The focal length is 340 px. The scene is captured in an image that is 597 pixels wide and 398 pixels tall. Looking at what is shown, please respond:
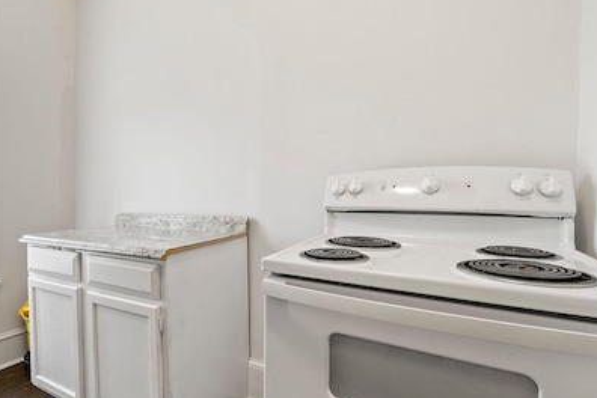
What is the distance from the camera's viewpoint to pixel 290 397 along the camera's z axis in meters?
0.81

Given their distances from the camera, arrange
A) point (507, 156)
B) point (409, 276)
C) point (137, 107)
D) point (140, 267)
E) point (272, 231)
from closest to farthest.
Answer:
point (409, 276)
point (140, 267)
point (507, 156)
point (272, 231)
point (137, 107)

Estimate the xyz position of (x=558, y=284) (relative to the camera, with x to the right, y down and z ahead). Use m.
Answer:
(0.44, 0.15, 0.69)

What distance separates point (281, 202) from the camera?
5.27 ft

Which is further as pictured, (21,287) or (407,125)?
(21,287)

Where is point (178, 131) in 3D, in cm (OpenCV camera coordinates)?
(-69, -38, 180)

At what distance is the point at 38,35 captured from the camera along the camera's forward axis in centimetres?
190

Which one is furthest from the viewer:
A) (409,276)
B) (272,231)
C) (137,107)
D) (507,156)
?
(137,107)

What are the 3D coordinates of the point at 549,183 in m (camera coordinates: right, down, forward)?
(0.71, -0.04, 1.17)

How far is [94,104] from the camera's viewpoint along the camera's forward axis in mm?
2061

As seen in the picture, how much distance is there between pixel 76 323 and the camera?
49.2 inches

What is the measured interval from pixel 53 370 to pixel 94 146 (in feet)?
4.57

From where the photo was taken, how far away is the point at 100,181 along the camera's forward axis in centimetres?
205

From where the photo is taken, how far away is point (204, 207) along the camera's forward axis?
1750mm

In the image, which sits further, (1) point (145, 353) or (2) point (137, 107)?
(2) point (137, 107)

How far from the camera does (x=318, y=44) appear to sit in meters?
1.57

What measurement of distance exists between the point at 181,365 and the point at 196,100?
1302 mm

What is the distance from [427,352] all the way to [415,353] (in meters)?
0.04

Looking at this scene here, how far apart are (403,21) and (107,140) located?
177cm

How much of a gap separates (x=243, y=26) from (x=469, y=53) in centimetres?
99

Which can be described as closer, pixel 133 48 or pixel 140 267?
pixel 140 267

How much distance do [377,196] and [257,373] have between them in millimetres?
1032

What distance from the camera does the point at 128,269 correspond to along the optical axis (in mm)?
1145
